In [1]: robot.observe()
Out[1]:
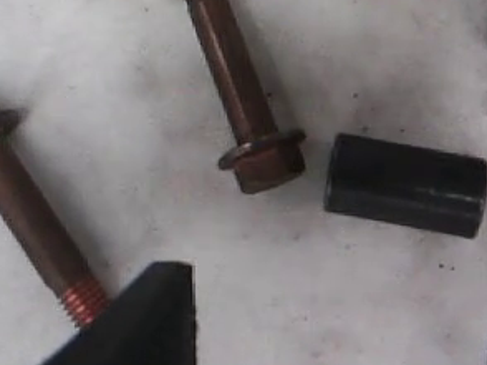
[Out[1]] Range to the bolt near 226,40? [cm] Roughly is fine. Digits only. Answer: 18
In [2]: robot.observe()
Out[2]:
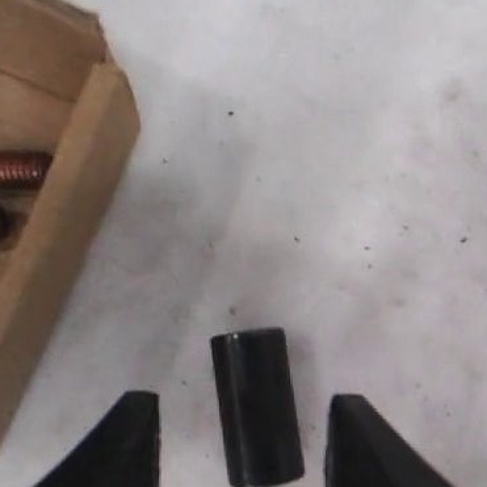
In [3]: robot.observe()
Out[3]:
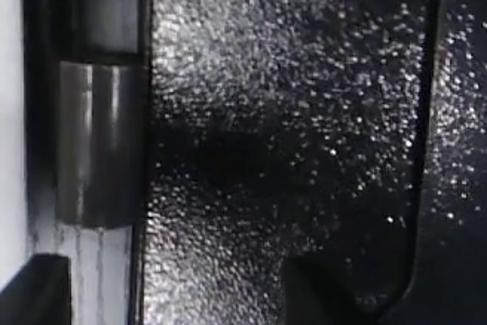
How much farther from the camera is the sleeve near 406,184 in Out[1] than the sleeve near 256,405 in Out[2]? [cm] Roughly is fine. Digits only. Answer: 3
